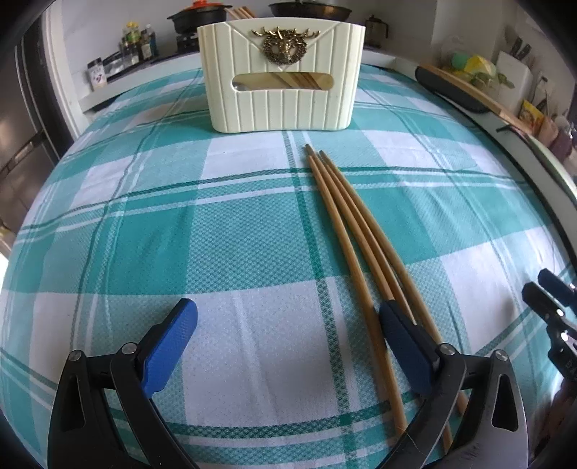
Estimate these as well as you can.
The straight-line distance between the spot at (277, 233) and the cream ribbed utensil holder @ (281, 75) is 15.2 cm.
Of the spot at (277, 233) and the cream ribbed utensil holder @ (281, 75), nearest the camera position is the spot at (277, 233).
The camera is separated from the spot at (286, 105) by 19.4 cm.
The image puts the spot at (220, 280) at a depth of 12.2 cm.
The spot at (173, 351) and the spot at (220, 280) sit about 5.1 cm from each other.
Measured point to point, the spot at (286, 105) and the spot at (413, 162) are 14.2 cm apart.
